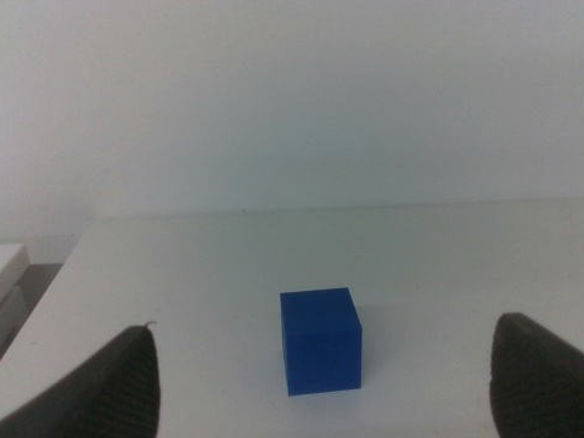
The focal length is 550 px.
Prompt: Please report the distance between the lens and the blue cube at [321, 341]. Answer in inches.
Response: about 13.9 inches

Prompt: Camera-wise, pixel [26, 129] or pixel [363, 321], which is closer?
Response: pixel [363, 321]

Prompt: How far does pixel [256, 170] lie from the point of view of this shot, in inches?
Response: about 24.5 inches

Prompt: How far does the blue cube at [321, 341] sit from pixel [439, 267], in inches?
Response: about 8.0 inches

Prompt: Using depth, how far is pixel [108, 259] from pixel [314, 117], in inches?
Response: about 10.2 inches

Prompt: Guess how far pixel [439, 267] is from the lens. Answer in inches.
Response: about 20.2 inches

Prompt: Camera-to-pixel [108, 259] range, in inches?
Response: about 22.0 inches

